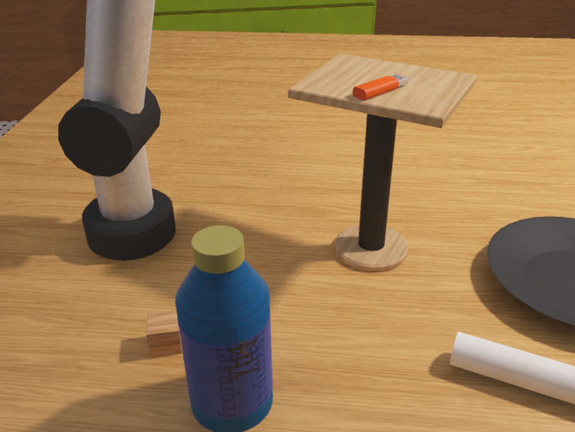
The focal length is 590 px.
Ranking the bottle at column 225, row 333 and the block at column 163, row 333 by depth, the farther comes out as the block.
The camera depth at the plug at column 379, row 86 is 44.2 centimeters.
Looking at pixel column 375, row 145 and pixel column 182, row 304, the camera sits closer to pixel column 182, row 304.
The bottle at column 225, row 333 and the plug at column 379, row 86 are 21.9 centimeters apart.
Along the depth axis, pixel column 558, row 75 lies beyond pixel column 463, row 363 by 52.6 centimeters.
